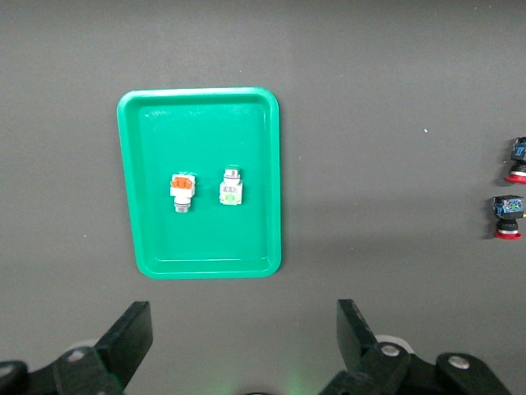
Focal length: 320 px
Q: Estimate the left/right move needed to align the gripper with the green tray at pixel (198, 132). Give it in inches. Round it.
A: left: 4
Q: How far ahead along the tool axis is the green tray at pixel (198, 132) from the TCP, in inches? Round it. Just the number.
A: 16
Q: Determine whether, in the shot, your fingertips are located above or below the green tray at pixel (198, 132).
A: below
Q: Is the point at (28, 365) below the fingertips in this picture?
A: yes
